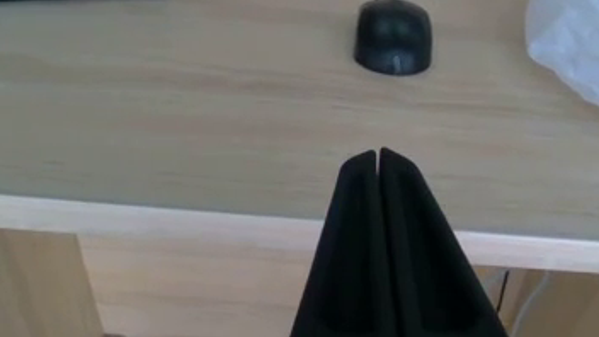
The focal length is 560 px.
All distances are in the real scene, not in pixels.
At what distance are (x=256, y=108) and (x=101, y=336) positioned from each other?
877 mm

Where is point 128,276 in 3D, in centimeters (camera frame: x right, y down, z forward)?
(-29.4, 18.7, 97.0)

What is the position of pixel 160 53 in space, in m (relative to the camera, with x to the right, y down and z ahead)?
(-0.091, -0.075, 0.374)

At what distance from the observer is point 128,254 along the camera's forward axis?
94.0 cm

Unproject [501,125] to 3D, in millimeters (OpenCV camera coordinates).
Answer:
(115, -25, 312)

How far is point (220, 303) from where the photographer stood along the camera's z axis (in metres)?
0.993

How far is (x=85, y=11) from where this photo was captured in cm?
42.9

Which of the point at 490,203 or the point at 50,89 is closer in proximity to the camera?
the point at 490,203

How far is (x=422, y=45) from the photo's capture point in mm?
365

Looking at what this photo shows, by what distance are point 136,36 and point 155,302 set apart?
70.7 cm

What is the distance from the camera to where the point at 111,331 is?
1063 millimetres

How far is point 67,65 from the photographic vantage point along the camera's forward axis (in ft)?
1.167

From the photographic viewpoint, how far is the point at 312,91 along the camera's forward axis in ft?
1.111

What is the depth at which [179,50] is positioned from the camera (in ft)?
1.248

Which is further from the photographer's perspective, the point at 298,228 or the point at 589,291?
the point at 589,291

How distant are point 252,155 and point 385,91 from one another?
0.106 metres

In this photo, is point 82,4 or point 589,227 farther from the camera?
point 82,4

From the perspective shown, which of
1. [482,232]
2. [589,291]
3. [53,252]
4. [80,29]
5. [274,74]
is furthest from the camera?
[53,252]

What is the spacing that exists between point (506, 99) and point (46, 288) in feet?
2.413

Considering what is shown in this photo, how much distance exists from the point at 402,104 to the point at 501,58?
0.360ft

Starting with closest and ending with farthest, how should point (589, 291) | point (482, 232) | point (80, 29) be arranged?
point (482, 232) → point (80, 29) → point (589, 291)

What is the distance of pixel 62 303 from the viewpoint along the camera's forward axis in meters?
0.884

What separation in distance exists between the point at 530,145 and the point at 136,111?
0.216 metres
